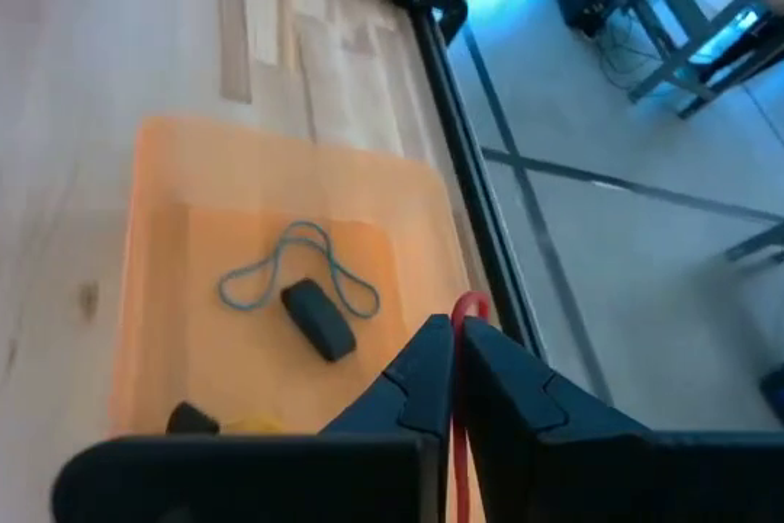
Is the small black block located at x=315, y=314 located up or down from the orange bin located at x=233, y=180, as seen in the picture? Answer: down
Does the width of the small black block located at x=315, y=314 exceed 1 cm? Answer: Yes
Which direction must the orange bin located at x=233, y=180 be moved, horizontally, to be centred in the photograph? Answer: right
